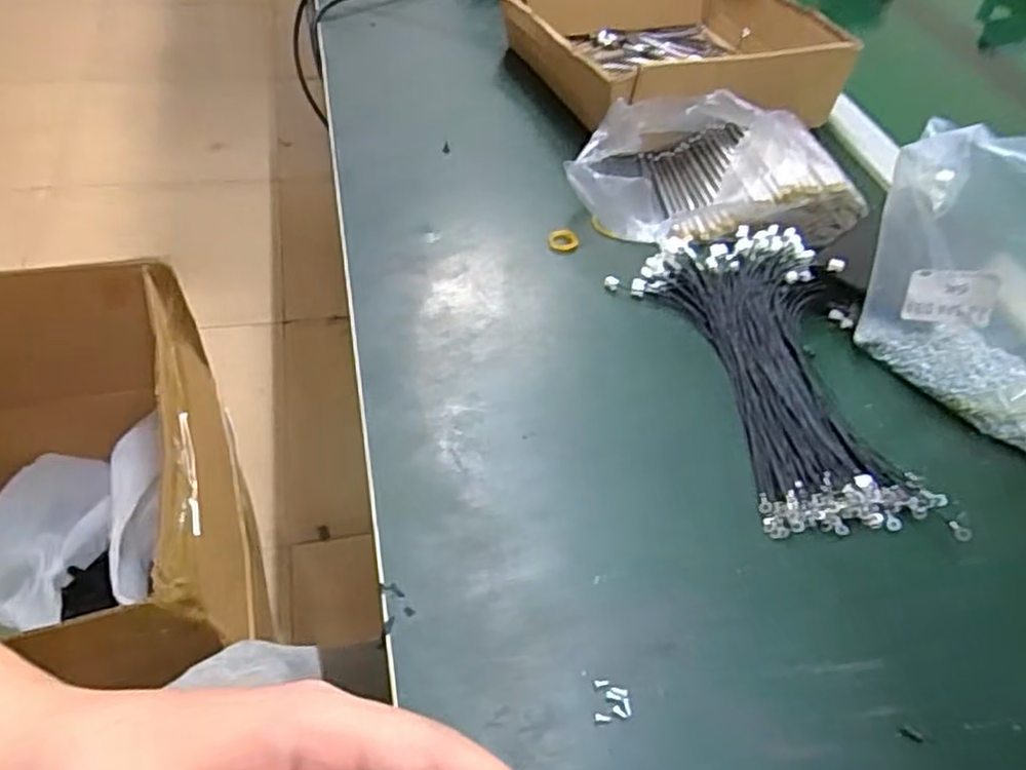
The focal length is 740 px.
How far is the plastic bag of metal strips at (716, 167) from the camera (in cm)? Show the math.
Endpoints: (570, 184), (860, 192)
True span ≈ 19.1 cm
Apparent span = √((860 − 570)² + (192 − 184)²) = 290 px
Distance from the camera = focal length × true span / apparent span = 740 × 19.1 / 290 = 48.7 cm
